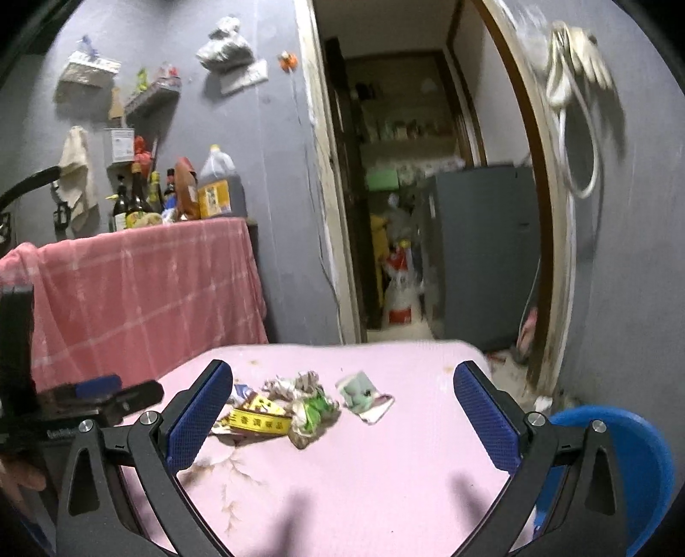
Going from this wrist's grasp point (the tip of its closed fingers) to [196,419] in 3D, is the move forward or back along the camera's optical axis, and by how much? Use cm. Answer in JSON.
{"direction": "back", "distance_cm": 5.6}

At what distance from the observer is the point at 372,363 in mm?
331

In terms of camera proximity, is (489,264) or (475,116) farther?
(475,116)

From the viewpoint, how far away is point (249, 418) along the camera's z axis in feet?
0.654

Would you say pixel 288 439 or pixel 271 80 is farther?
pixel 271 80

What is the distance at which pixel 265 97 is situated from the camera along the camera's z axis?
629mm

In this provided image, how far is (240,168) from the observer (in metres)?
0.700

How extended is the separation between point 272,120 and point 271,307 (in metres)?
0.573

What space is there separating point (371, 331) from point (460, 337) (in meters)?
0.623

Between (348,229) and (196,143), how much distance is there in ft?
1.992

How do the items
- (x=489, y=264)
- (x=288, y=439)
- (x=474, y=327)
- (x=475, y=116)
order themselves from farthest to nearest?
(x=475, y=116) > (x=474, y=327) > (x=489, y=264) > (x=288, y=439)

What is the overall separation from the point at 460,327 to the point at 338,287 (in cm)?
64.9

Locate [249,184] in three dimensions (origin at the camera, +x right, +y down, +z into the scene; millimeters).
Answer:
(-270, -301, 709)

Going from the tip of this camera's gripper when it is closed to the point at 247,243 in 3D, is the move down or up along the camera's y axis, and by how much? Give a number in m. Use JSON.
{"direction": "up", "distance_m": 0.149}

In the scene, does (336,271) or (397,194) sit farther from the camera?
(397,194)

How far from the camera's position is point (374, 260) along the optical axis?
157.8cm

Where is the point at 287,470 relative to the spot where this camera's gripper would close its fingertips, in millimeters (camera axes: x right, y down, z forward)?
(-42, 107, 36)

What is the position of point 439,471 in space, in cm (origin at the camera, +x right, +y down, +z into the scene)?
(7.2, 13.5, 14.7)

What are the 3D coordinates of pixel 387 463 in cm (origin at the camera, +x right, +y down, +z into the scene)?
(3.6, 13.6, 16.6)

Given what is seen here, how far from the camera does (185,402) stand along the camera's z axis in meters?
0.073

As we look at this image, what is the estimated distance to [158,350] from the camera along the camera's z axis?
36.0cm

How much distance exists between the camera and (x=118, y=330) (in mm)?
283

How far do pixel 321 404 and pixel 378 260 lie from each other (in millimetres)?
1442

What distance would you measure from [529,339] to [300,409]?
3.630ft

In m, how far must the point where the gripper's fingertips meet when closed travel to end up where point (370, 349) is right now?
0.252

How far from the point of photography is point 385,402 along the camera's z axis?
0.798ft

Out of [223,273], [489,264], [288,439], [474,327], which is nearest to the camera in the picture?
[288,439]
